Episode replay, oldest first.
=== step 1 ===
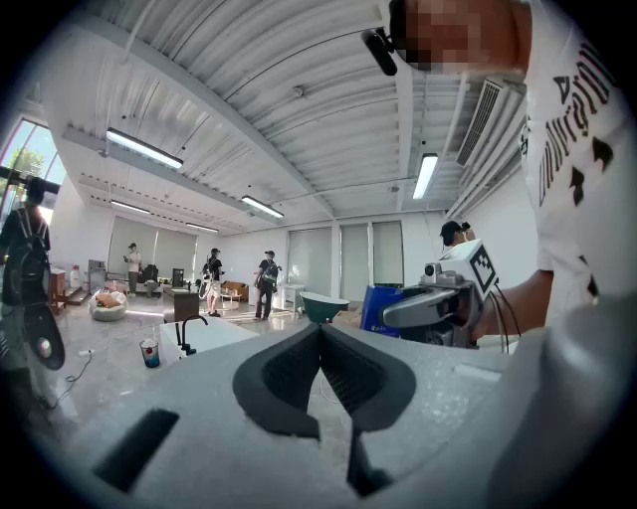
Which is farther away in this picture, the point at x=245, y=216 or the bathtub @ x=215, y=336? The point at x=245, y=216
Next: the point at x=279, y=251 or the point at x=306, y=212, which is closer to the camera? The point at x=306, y=212
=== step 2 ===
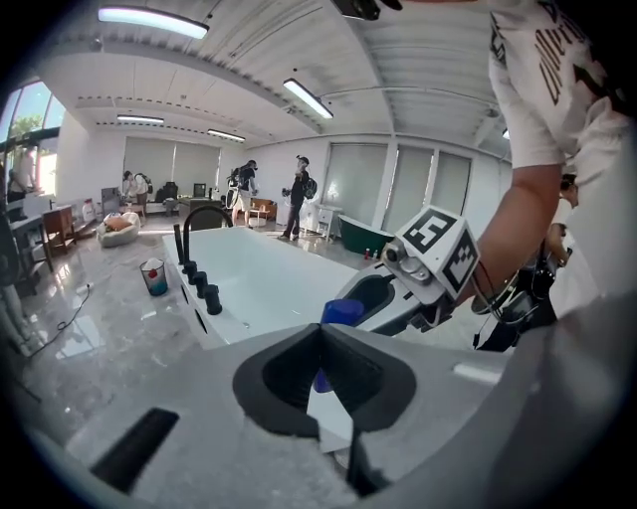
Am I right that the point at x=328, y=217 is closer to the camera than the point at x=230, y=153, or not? Yes
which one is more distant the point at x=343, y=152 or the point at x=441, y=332 The point at x=343, y=152
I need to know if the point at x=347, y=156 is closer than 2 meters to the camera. No
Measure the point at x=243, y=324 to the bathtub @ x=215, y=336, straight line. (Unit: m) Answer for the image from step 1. About 1.93 meters
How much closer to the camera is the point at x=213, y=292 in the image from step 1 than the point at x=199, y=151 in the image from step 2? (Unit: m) 0.66 meters
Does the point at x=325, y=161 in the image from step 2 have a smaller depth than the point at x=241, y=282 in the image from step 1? Yes
